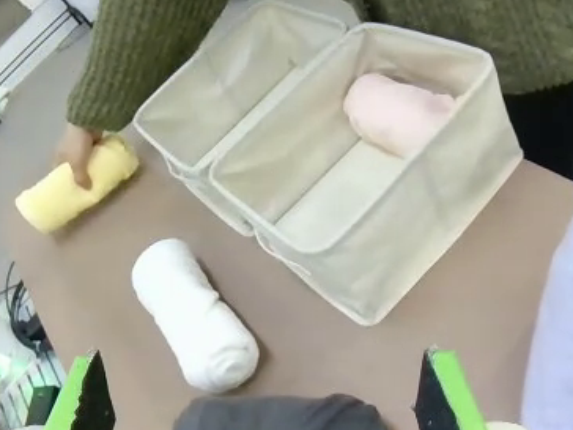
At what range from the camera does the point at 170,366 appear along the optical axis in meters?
0.689

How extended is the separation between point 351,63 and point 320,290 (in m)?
0.285

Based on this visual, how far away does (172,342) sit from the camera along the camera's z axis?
2.051 feet

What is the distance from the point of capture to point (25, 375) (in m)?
1.006

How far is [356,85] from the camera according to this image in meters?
0.710

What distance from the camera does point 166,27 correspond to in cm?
70.6

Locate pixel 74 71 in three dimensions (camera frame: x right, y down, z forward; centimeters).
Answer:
(-144.6, -98.8, 366.9)

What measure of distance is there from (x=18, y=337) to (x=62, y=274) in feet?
0.849

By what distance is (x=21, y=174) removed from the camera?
10.398ft

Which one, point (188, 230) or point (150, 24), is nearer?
point (150, 24)

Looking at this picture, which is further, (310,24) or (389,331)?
(310,24)

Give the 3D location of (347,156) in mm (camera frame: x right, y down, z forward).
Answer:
(81, -77, 755)

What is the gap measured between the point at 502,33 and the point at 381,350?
1.220 ft

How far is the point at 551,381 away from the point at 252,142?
418 mm

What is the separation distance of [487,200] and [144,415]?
1.576 feet

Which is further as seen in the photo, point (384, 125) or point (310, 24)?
point (310, 24)

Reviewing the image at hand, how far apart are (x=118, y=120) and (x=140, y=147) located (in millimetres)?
206

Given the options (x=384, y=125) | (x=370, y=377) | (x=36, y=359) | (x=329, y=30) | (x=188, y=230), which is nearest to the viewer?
(x=370, y=377)

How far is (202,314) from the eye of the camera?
61.9 cm

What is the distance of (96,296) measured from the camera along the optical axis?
83.2 centimetres

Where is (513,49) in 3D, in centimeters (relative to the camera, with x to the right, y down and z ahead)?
(26.3, -18.8, 60.4)

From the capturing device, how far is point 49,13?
399.4 centimetres

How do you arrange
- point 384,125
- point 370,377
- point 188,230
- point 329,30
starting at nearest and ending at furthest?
point 370,377 → point 384,125 → point 329,30 → point 188,230
